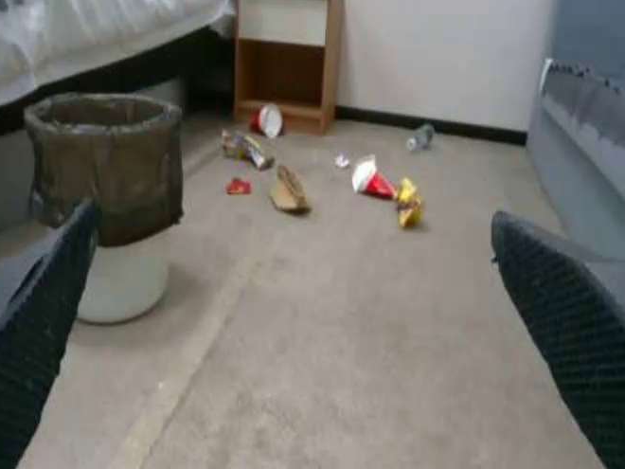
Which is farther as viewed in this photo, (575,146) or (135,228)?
(575,146)

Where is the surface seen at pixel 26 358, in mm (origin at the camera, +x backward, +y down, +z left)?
(-81, 17, 53)

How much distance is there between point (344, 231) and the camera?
1154mm

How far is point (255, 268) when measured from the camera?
0.96 metres

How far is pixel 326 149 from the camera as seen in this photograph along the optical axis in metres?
1.72

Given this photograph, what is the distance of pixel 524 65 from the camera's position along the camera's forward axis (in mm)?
1908

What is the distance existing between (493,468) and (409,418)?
112 millimetres

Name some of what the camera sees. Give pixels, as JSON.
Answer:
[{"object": "wooden nightstand", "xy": [286, 53]}]

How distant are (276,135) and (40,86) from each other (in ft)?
3.27

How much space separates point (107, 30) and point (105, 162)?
0.57m

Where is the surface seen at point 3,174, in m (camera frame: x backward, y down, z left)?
(-0.942, -0.098, 0.677)

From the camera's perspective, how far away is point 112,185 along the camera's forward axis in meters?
0.67

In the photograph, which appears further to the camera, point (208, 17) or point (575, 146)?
point (208, 17)

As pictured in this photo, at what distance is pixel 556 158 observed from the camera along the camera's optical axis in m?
1.44

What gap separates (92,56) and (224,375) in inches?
29.07

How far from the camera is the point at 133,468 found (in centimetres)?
52.9

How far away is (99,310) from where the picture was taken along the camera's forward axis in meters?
0.73

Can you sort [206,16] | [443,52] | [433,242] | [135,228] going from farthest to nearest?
[443,52] → [206,16] → [433,242] → [135,228]
